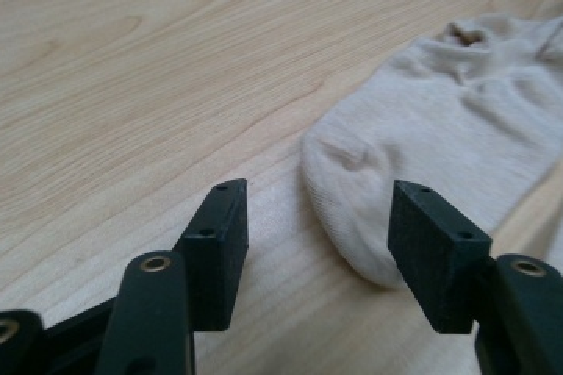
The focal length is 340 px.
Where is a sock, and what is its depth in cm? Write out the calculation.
Pixel: (452, 124)
Edges: (391, 58), (516, 202)
Size in the image = √((516 − 391)² + (202 − 58)²) = 191 px
Physical size ≈ 8.8 cm
Depth = focal length × physical size / size in the image = 340 × 8.8 / 191 = 15.7 cm
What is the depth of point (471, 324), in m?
0.07
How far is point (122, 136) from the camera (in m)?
0.14
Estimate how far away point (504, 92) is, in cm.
15.9
